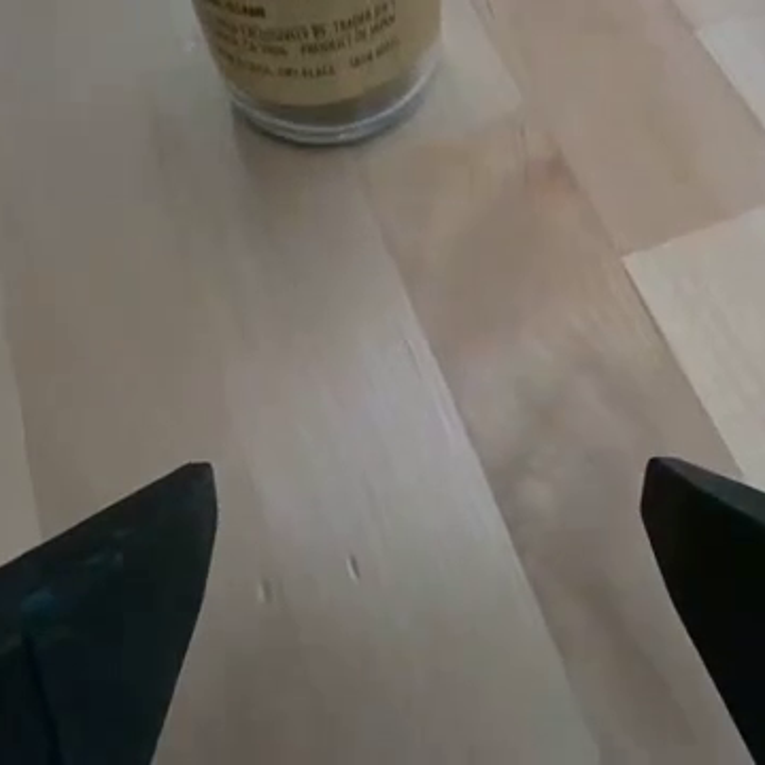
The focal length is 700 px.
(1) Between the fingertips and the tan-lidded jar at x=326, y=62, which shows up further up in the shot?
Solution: the tan-lidded jar at x=326, y=62
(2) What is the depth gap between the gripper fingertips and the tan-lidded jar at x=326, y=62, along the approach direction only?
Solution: 2.9 inches
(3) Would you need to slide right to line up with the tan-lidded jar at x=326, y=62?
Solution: no
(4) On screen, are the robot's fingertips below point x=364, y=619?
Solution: no
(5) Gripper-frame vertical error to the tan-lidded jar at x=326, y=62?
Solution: up 2.7 inches
